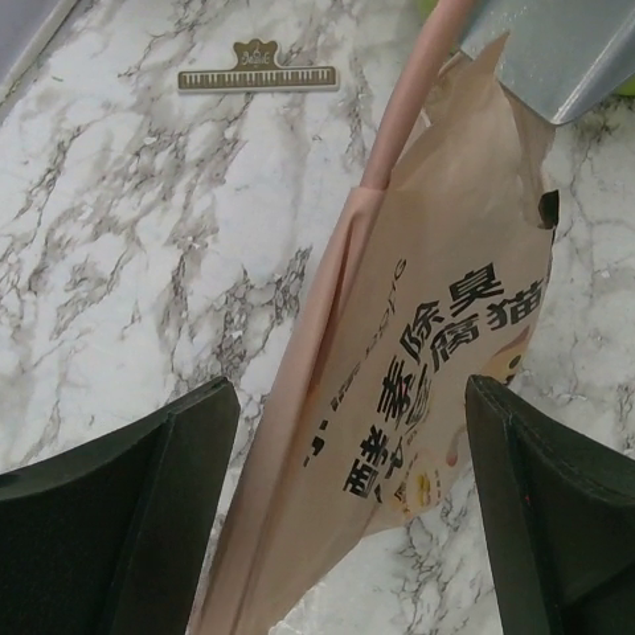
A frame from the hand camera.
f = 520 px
How far is the fingertip position from the silver scoop at <572, 52>? Roughly is fine. -> roughly 14 cm
aligned with the tan paper bag at <427, 291> within 4 cm? Reply YES or NO. -> YES
Would the tan paper bag at <427, 291> remain out ahead of the end effector after it moves 8 cm forward? Reply YES or NO. -> NO
